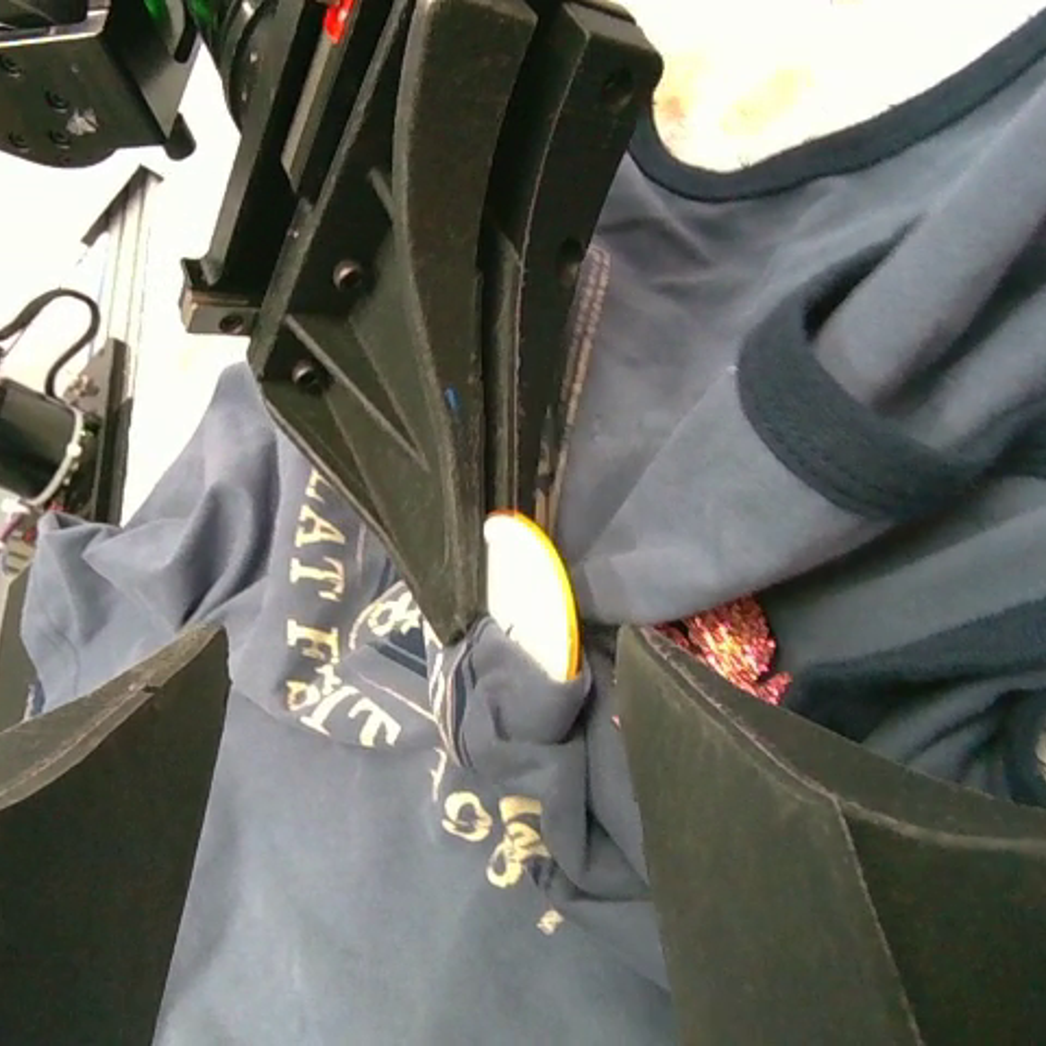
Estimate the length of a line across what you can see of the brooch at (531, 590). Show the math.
Real span ≈ 2.8 cm
Edges: (527, 517), (536, 665)
Apparent span = sqrt((536 - 527)^2 + (665 - 517)^2) = 148 px
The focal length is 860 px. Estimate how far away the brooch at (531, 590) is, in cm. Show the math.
Distance from the camera = focal length * real span / apparent span = 860 * 2.8 / 148 = 16.3 cm
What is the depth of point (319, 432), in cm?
20.2
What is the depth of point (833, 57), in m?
0.236
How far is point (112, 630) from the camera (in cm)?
38.1
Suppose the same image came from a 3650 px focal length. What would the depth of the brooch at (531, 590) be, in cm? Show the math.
Distance from the camera = focal length * real span / apparent span = 3650 * 2.8 / 148 = 69.1 cm
